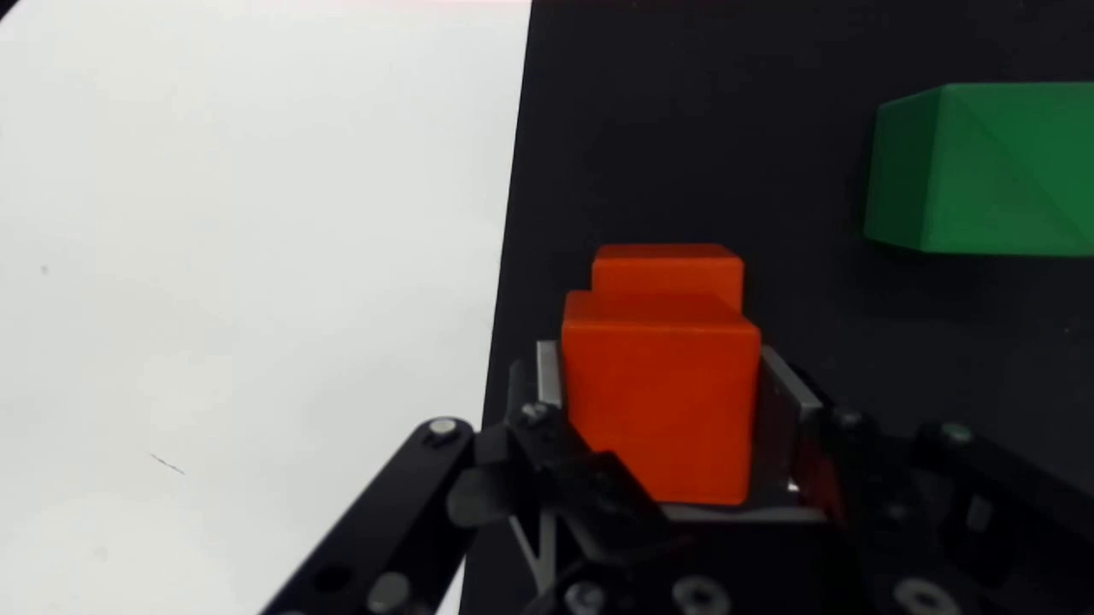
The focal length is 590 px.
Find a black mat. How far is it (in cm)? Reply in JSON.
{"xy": [685, 129], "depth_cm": 23.3}
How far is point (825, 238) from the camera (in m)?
0.233
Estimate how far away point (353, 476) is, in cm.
28.9
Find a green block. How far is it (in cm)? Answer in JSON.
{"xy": [1009, 171], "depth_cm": 17.3}
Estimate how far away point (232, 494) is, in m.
0.302
